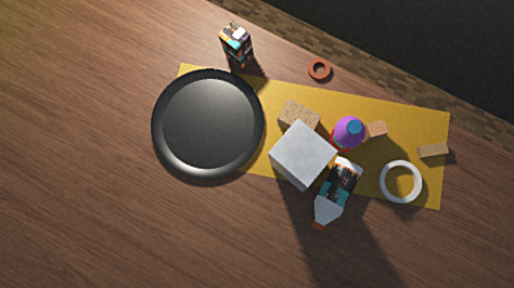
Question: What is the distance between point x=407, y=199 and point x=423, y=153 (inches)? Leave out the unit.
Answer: 4.6

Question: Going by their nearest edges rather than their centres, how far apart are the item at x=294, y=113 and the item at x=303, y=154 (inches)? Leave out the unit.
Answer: 0.3

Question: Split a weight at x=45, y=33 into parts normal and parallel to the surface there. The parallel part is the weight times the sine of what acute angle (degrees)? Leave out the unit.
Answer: 0

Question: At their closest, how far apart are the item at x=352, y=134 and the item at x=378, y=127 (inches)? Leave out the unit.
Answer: 0.5

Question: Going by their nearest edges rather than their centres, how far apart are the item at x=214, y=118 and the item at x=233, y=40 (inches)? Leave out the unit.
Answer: 0.9

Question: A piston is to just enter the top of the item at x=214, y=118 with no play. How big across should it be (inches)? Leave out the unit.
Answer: 10.7

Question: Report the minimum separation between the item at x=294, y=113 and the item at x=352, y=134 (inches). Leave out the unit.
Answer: 1.5

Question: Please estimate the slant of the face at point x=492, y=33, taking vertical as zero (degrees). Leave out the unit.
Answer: 0

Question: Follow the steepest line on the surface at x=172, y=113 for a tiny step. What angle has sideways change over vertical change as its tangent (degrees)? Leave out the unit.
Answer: 90

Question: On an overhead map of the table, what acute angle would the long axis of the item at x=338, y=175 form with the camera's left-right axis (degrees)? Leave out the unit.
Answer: 61

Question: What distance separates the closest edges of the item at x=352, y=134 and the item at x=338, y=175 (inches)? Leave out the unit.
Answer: 0.6

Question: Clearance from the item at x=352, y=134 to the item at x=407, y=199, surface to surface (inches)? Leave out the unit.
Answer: 3.2

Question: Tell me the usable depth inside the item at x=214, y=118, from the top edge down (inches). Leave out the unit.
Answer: 0.6

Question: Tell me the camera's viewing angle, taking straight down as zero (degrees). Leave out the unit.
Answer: 9

